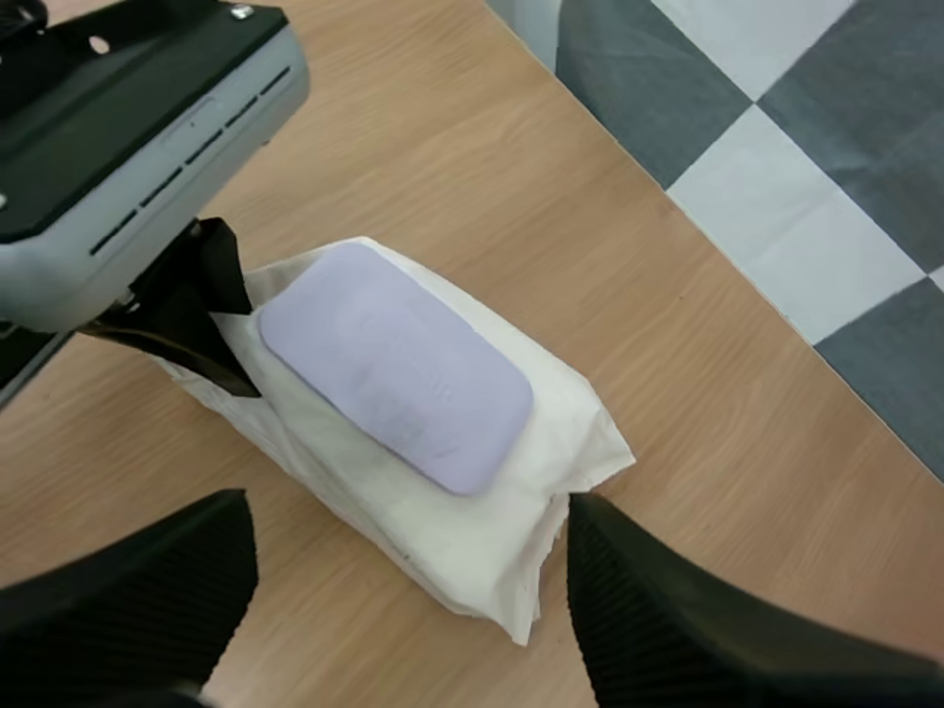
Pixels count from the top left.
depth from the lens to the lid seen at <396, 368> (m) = 0.237
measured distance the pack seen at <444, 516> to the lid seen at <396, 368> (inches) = 2.5
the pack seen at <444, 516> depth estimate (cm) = 23.1
